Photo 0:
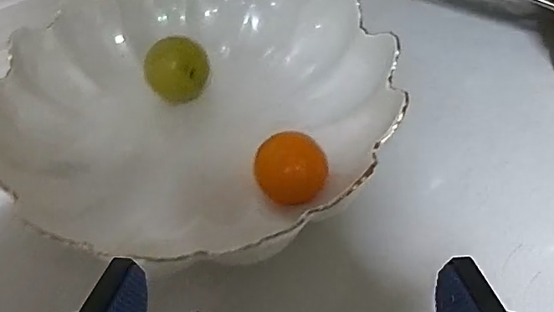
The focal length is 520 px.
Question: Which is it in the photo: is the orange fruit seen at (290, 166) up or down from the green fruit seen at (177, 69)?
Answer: Down

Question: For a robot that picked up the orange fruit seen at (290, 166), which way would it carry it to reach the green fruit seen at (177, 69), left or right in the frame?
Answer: Left

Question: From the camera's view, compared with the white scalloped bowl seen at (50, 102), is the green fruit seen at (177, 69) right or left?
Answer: Right

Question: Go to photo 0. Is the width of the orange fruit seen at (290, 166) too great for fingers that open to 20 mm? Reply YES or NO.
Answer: YES

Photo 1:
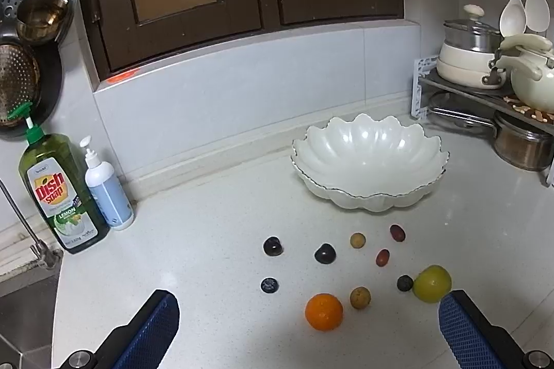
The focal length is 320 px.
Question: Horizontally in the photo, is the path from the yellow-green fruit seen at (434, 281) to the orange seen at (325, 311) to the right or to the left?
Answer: Left

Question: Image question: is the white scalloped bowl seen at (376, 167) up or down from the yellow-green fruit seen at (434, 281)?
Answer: Up

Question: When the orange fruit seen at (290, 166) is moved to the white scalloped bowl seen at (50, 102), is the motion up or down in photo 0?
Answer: Up

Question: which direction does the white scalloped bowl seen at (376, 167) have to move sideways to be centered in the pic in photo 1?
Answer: Left

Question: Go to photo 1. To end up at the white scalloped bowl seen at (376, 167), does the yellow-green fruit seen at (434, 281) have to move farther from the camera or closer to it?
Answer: Farther

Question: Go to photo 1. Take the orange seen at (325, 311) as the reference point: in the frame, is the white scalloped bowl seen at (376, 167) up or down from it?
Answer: Up

